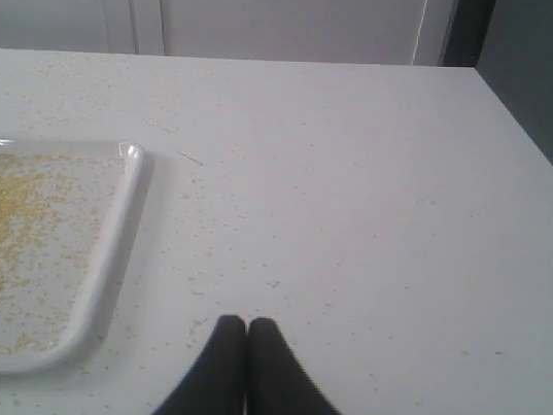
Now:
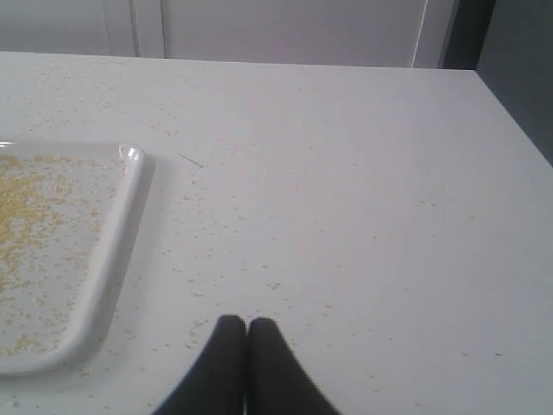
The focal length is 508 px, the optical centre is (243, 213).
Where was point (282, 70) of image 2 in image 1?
[282, 68]
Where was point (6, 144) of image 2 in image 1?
[6, 142]
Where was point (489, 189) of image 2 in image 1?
[489, 188]
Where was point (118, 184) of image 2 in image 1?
[118, 182]
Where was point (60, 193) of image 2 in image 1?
[59, 191]
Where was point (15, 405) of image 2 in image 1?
[16, 403]
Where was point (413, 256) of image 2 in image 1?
[413, 255]
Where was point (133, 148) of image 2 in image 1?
[132, 146]
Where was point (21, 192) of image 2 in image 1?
[20, 190]
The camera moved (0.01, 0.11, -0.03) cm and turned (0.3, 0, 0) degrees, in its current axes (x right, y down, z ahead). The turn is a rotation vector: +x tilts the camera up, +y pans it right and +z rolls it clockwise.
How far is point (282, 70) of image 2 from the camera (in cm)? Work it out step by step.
Match in image 1: (282, 68)
Lens distortion: small
With the camera's turn undone = (282, 68) rotated by (-0.3, 0, 0) degrees = (282, 71)
Shift in y = 71 - 70 = 1 px, too small to triangulate
Depth by eye ≈ 66.7 cm
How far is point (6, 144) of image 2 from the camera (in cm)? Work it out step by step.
Match in image 1: (6, 142)
Lens distortion: small
With the camera's turn undone = (6, 142) rotated by (-0.3, 0, 0) degrees = (6, 145)
Shift in y = 145 - 144 = 1 px, too small to triangulate
Depth by eye ≈ 50.3 cm
